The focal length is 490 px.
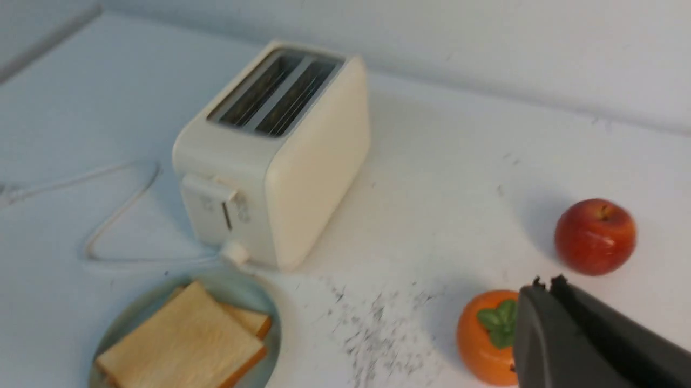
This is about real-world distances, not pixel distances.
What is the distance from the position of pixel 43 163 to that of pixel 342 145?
0.498m

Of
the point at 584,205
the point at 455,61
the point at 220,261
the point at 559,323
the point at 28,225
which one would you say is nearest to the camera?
the point at 559,323

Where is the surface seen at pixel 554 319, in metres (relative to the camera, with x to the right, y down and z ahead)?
(0.038, 0.022, 0.094)

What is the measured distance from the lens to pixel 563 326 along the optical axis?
91 mm

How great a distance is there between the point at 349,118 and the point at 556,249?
28.0 centimetres

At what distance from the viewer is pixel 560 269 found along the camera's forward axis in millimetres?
560

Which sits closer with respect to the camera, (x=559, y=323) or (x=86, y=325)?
(x=559, y=323)

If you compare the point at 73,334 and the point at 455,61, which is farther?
the point at 455,61

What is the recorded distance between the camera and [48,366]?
515 mm

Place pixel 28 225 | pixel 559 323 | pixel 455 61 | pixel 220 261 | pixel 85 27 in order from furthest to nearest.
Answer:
pixel 85 27, pixel 455 61, pixel 28 225, pixel 220 261, pixel 559 323

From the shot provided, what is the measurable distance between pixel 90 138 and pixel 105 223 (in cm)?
21.3

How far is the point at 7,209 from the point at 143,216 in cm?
21.2

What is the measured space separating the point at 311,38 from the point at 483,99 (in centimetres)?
31.7

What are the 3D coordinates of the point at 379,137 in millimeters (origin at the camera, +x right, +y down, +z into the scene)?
(37, -102, 762)

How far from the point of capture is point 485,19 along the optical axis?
714 millimetres

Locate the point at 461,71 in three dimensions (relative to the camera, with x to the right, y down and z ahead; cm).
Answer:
(17.1, -21.2, 79.0)

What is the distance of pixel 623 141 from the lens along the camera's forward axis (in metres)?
0.711

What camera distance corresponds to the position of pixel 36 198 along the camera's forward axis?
713 mm

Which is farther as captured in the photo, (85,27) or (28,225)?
(85,27)

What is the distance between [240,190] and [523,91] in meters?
0.507

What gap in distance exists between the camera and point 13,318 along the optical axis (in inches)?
22.17

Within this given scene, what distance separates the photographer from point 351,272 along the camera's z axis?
0.583 m

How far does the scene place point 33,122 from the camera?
33.26 inches
